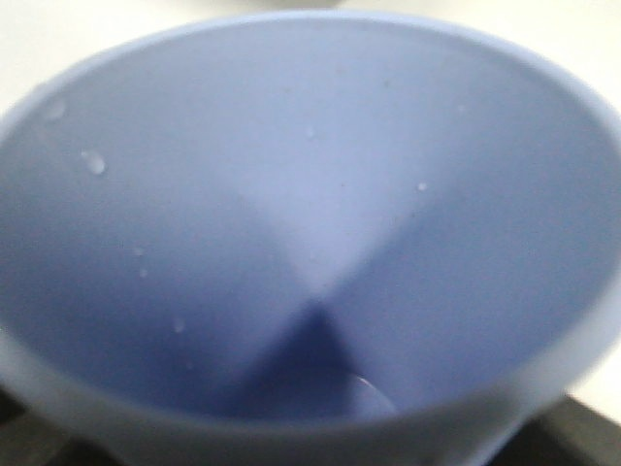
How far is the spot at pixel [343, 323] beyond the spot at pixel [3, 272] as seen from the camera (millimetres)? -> 68
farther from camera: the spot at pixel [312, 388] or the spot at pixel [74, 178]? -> spot at pixel [312, 388]
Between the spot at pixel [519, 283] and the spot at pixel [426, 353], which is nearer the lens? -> spot at pixel [519, 283]
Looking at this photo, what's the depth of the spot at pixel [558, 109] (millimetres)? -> 68
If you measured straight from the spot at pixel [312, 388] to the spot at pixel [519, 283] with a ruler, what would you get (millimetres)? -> 75
